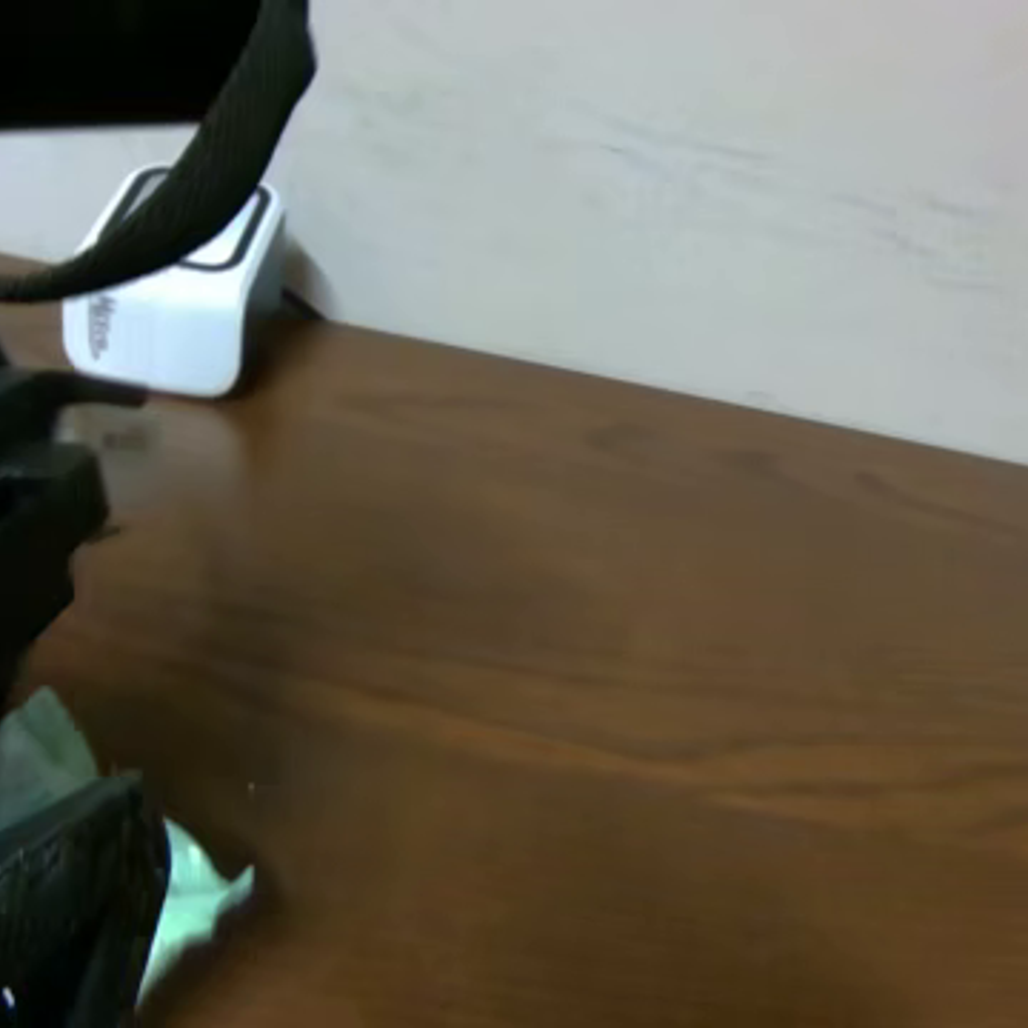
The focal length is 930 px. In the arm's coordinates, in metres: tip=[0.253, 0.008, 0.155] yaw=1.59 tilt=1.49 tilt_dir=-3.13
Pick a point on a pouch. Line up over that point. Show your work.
Pouch: at (189, 875)
Going straight down, the gripper lands: below the image
Gap right in the image ≈ -0.090 m
Gap up in the image ≈ 0.101 m
Image right, in the arm's axes = (cos(yaw), sin(yaw)) = (cos(1.59), sin(1.59)) = (-0.019, 1.000)
Image up, in the arm's axes = (-sin(yaw), cos(yaw)) = (-1.000, -0.019)
Move = gap right × image right + gap up × image up = -0.090 × (-0.019, 1.000) + 0.101 × (-1.000, -0.019) = (-0.099, -0.092) m
New position = tip + move = (0.253, 0.008) + (-0.099, -0.092) = (0.154, -0.084) m
Length of the move = √((-0.099)² + (-0.092)²) = 0.135 m
Lined up before the move (within 0.02 m)? 0.135 ≥ 0.02, so no
